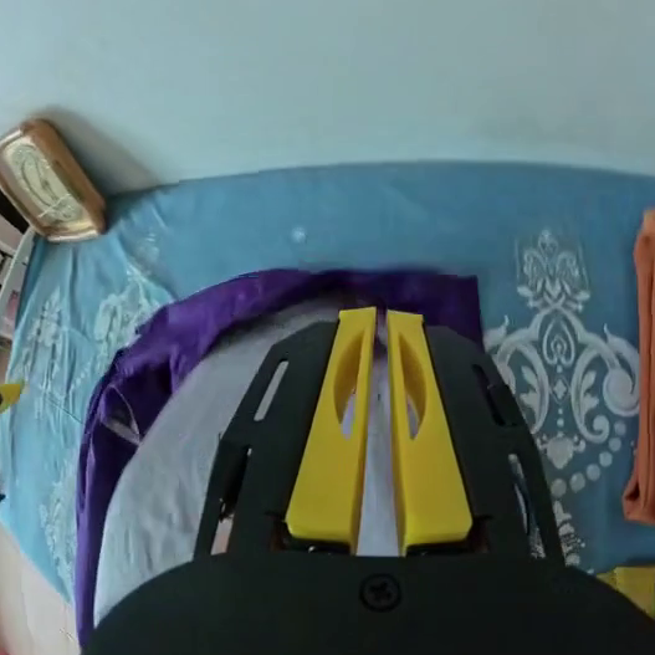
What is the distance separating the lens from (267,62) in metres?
0.44

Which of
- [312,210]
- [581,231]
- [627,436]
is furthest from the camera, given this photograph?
[312,210]

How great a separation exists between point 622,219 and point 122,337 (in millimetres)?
935

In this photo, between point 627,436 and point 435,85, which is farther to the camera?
point 435,85

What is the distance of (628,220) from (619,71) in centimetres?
22.5

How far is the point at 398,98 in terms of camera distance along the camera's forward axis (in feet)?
1.47

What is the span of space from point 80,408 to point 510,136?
0.98 m

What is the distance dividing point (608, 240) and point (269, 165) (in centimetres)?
62.8

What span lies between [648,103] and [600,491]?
1.751ft

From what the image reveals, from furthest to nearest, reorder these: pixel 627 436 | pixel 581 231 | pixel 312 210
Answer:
pixel 312 210
pixel 581 231
pixel 627 436

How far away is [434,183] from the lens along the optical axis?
52.0cm

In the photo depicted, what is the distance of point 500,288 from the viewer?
43.0cm

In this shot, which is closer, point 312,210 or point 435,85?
point 435,85

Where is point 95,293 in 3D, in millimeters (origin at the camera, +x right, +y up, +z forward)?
(-572, 78, 762)

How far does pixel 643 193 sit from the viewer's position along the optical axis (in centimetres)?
38.4

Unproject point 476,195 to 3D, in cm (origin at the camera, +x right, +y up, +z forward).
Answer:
(22.8, 20.8, 48.7)

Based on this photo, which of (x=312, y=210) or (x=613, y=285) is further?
(x=312, y=210)

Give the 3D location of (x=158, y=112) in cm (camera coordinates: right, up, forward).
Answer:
(-33.9, 40.3, 56.3)

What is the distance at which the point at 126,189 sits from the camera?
32.70 inches

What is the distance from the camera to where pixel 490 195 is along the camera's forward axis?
47.9 cm

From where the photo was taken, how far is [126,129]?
61.6cm

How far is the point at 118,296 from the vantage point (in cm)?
71.8

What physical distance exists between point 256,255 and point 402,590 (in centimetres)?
59.3
